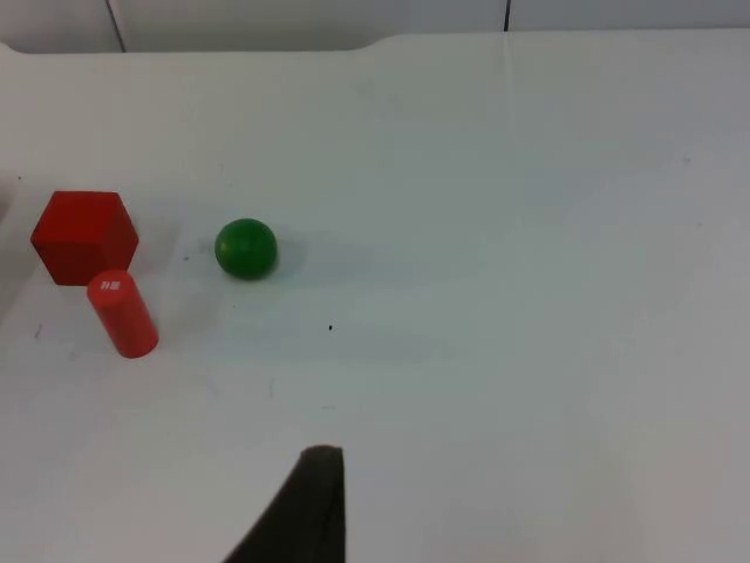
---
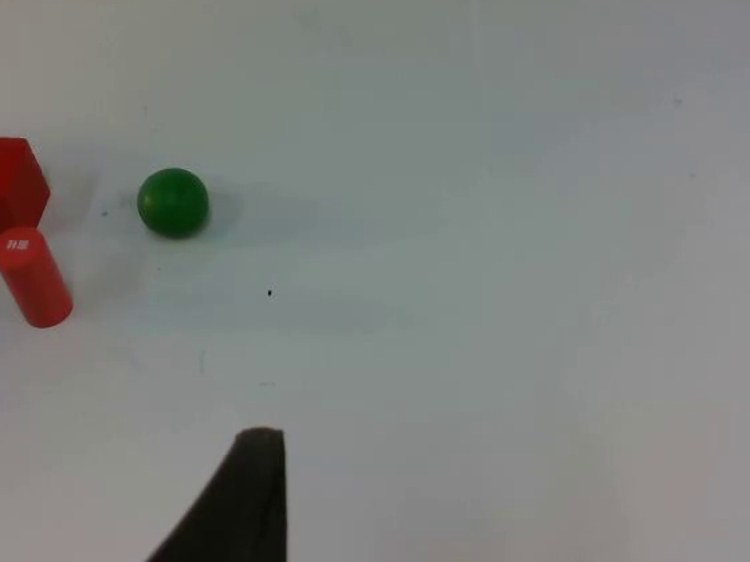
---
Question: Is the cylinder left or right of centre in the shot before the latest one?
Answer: left

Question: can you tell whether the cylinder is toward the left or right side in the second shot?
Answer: left

